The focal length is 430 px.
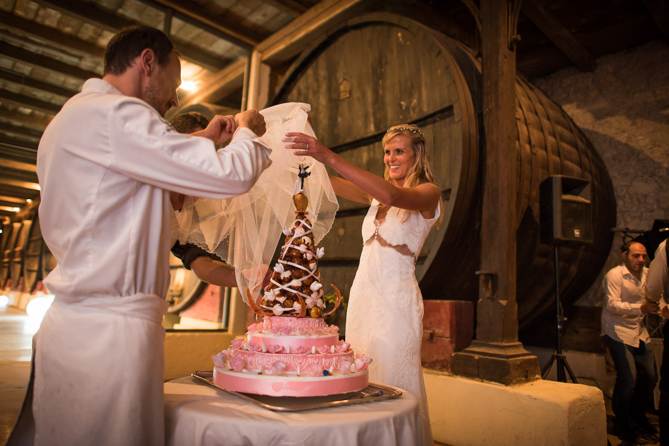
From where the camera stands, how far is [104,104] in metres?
0.92

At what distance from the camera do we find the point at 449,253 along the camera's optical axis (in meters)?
2.64

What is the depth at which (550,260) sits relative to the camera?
3369 mm

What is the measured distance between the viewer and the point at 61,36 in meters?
3.82

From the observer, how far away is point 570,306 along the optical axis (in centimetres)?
436

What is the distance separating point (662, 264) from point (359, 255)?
188 centimetres

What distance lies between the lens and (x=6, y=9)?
3.50m

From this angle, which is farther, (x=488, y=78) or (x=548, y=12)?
(x=548, y=12)

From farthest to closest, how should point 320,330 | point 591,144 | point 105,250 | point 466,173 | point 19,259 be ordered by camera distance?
point 591,144 > point 19,259 > point 466,173 > point 320,330 > point 105,250

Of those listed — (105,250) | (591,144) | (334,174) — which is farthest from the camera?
(591,144)

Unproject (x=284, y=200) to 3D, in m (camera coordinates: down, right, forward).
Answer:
(-0.08, -0.18, 1.53)

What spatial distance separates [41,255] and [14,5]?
2143mm

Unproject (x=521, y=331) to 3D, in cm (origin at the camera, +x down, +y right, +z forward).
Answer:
(103, 178, 409)

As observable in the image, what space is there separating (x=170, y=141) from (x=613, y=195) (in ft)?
16.2

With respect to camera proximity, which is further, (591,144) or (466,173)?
(591,144)

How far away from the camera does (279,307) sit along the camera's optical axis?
123 centimetres

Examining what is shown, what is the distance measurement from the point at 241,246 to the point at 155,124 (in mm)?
628

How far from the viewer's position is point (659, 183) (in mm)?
4383

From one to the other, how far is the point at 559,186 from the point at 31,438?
3.06m

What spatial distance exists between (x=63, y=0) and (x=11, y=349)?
9.81 ft

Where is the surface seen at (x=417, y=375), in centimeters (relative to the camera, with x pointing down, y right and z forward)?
(61, 33, 173)

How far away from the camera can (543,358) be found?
3.95 metres

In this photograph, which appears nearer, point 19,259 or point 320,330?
point 320,330
